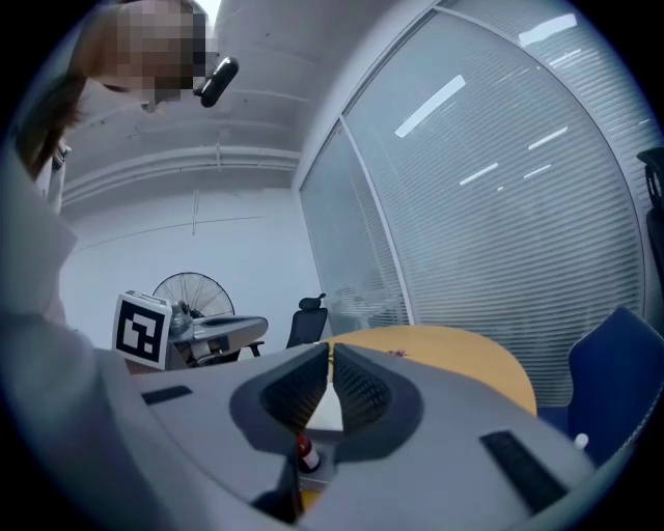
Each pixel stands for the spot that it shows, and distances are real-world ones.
1. Quick check: how far is pixel (210, 333) from pixel (292, 327)? Tell me briefly.
~1.556 metres
2. What's the additional depth of pixel (357, 182) compared with pixel (445, 150)? Tell me briefly.
Estimated 0.526 metres.
3. Depth order question: does pixel (430, 177) come after pixel (310, 241) going away from the camera? Return a boolean.
false
